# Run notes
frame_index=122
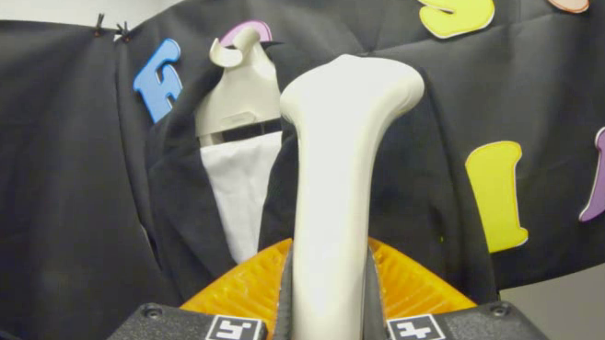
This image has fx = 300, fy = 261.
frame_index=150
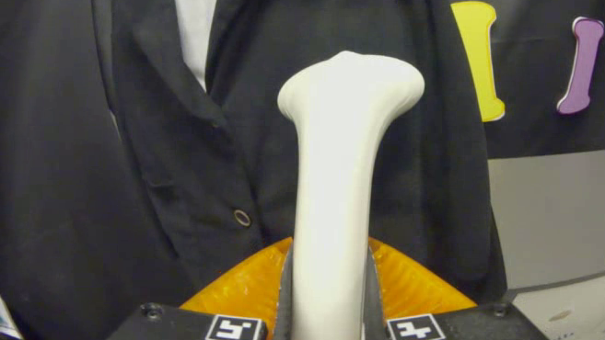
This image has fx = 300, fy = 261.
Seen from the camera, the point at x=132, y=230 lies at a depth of 92 cm.
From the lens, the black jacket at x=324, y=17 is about 22 cm away.
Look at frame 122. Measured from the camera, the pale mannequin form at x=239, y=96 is 32 cm away.
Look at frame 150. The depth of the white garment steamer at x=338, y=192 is 13 cm.
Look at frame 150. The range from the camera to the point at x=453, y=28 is 22 cm.
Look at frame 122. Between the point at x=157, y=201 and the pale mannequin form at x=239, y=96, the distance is 18 cm.
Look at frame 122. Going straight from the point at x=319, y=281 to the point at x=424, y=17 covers 68 cm.
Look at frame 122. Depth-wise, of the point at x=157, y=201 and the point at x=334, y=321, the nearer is the point at x=334, y=321.
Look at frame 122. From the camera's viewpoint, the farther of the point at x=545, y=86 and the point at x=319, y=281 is the point at x=545, y=86.
